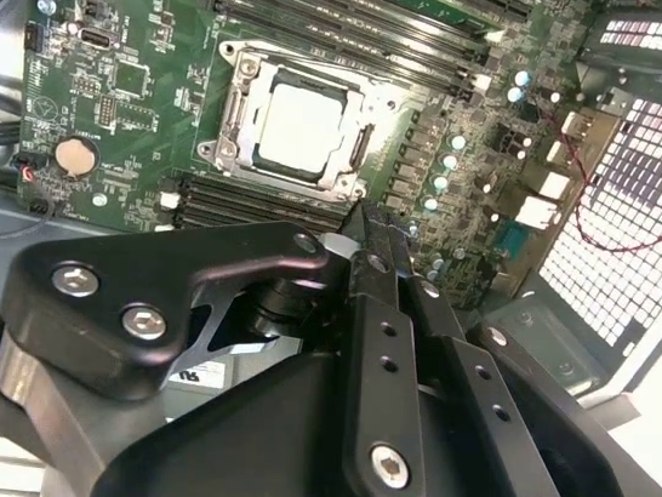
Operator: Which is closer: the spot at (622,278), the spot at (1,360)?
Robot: The spot at (1,360).
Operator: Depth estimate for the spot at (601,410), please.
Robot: Approximately 213 millimeters.
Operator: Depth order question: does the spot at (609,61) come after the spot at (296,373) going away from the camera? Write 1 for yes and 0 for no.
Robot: 1
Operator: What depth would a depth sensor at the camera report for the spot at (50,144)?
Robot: Approximately 266 millimeters.
